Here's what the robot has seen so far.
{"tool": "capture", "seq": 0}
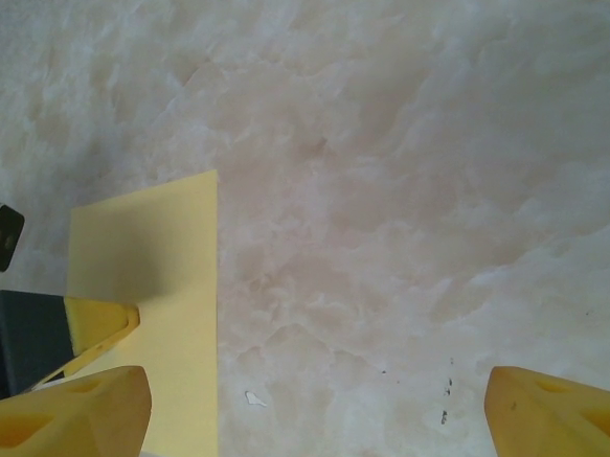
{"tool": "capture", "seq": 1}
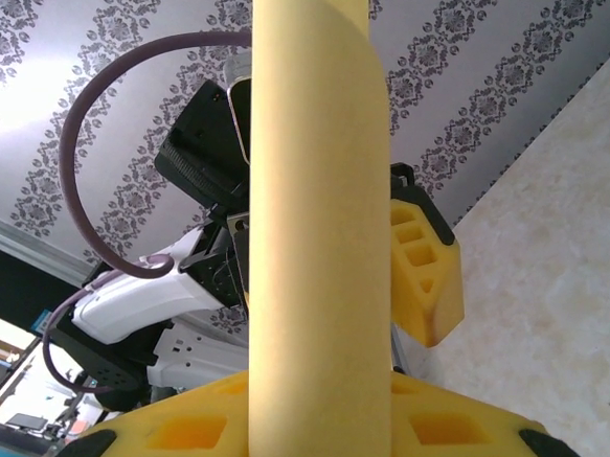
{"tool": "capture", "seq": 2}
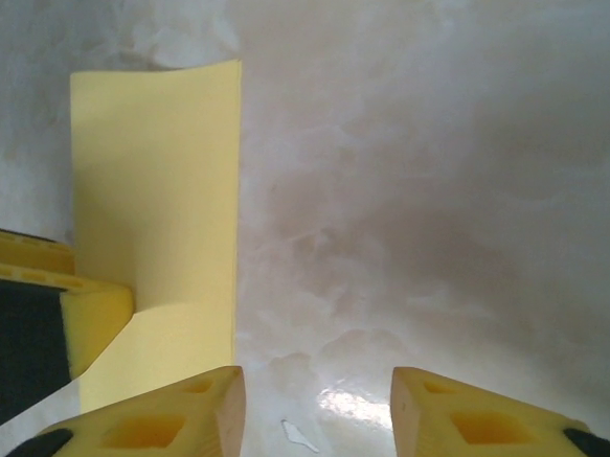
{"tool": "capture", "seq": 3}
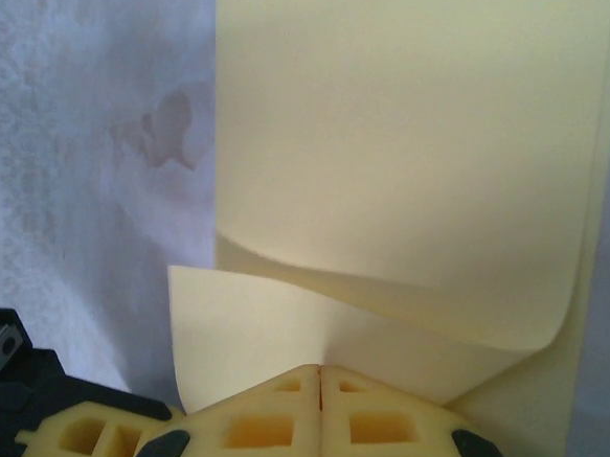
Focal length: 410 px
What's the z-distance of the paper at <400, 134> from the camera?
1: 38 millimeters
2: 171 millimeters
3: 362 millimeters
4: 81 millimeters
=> 4
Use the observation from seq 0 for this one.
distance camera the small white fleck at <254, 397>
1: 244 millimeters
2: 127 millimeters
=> 1
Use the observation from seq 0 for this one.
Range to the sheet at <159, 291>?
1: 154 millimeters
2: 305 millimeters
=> 2
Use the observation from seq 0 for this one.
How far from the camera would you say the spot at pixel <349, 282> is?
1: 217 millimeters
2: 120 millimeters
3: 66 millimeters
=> 1
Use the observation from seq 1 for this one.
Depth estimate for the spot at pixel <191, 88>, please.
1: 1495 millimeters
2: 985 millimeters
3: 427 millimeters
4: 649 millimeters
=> 4
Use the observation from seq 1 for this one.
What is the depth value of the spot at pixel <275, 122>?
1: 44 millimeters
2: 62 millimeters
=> 2
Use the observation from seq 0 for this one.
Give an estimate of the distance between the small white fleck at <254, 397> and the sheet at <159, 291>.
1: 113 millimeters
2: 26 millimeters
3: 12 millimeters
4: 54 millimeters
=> 1
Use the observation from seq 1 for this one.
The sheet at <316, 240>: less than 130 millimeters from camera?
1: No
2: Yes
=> 2
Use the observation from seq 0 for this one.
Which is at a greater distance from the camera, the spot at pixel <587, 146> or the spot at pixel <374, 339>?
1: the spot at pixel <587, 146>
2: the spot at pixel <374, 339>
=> 2
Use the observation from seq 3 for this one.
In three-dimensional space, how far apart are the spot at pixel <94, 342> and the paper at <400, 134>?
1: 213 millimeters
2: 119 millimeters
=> 1
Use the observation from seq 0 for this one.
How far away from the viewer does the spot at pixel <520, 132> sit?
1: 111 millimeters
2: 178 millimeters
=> 2
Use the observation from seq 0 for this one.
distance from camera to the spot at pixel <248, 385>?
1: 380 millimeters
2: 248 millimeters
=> 2
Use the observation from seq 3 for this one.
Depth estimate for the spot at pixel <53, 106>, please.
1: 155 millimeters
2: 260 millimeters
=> 2
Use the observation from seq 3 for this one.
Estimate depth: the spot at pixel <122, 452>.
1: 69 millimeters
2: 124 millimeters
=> 2
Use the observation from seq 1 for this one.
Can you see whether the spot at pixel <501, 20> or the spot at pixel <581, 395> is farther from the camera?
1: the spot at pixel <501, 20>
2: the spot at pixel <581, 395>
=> 1
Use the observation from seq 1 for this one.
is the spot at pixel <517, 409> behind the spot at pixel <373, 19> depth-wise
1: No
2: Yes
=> 1
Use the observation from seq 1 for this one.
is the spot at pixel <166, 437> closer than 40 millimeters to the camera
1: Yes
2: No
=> 2
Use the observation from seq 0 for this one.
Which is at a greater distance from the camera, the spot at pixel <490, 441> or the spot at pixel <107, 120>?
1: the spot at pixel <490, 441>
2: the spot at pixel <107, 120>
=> 2
